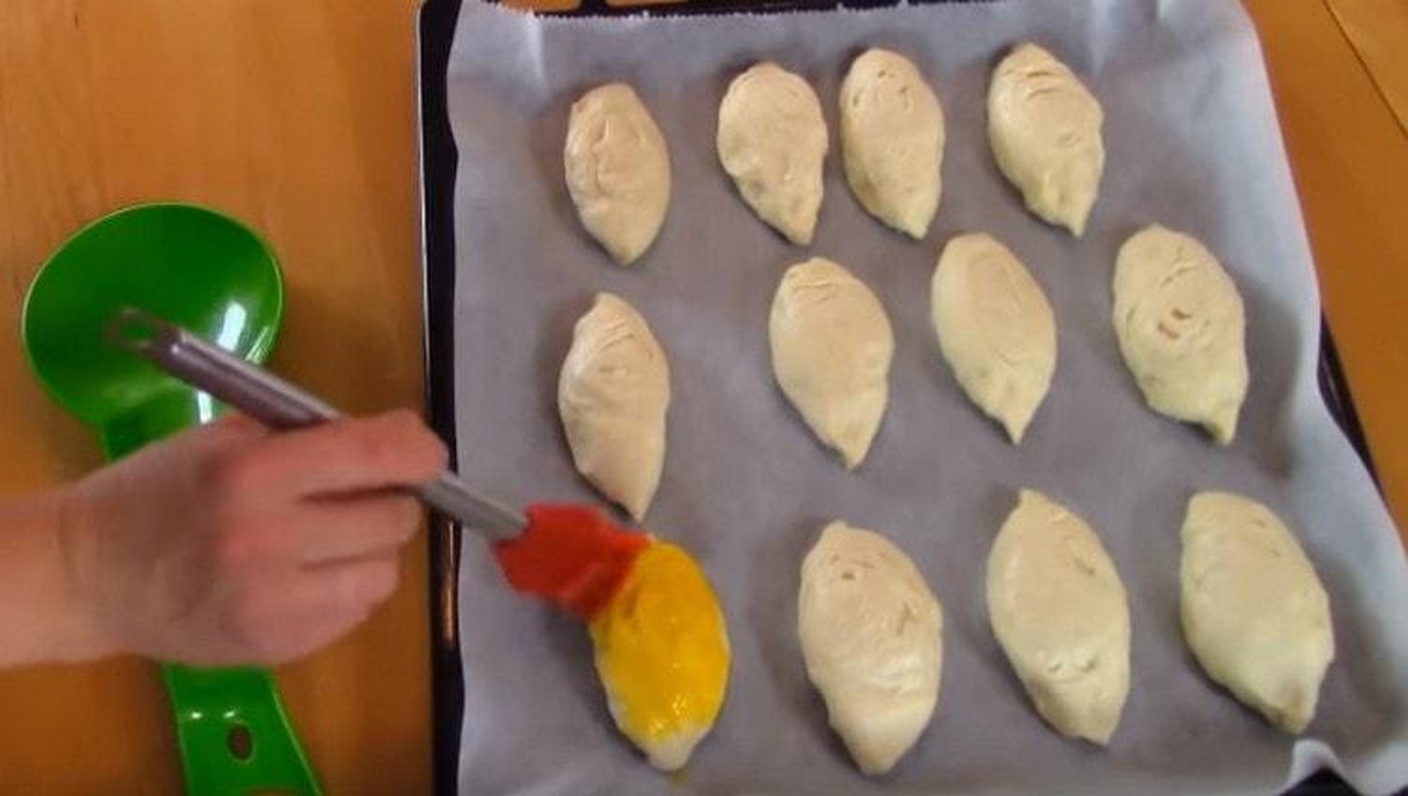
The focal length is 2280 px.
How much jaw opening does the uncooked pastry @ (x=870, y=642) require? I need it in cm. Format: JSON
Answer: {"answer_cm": 5.8}
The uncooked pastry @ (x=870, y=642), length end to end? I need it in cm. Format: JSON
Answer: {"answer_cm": 10.0}
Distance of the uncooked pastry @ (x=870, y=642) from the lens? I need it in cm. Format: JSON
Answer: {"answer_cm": 91.9}
